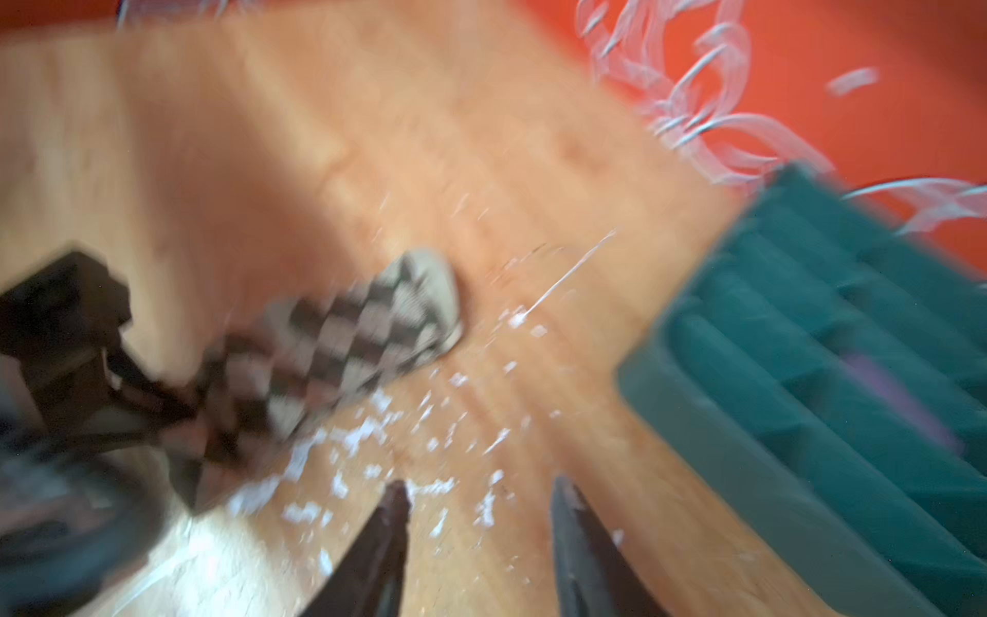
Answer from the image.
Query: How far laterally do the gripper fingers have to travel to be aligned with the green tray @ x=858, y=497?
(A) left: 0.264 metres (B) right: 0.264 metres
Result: (B)
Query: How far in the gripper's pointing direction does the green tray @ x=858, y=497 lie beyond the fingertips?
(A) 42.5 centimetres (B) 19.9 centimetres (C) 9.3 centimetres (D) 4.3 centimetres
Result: (C)
